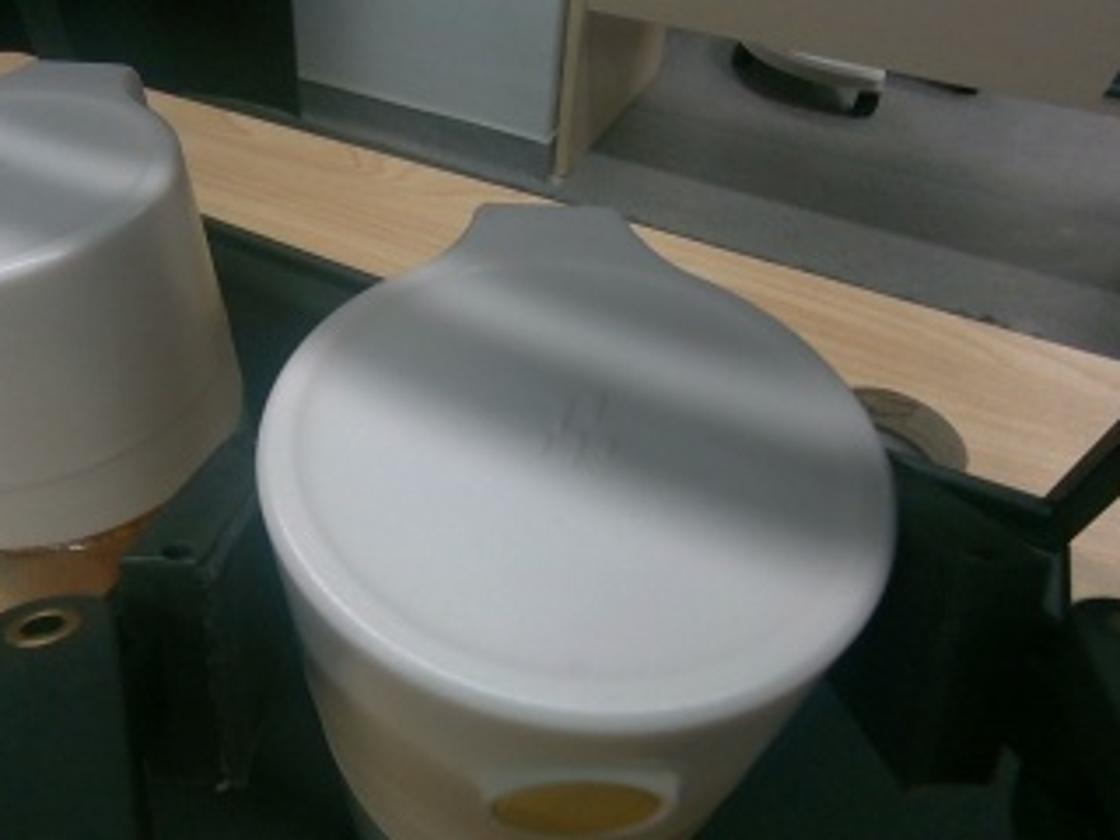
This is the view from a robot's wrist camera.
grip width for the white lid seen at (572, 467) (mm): 55
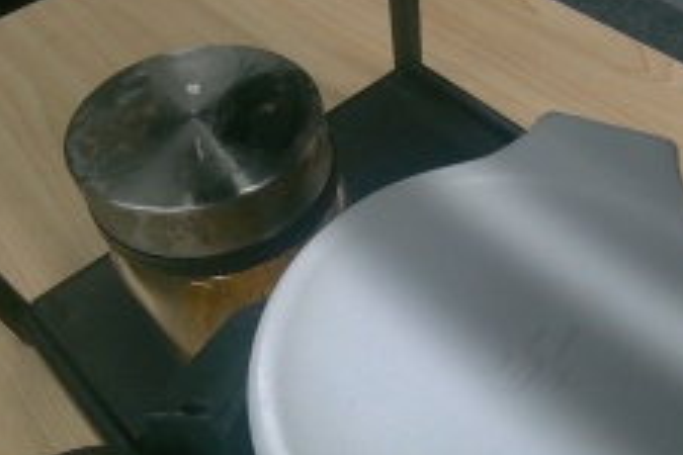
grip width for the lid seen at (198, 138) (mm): 59
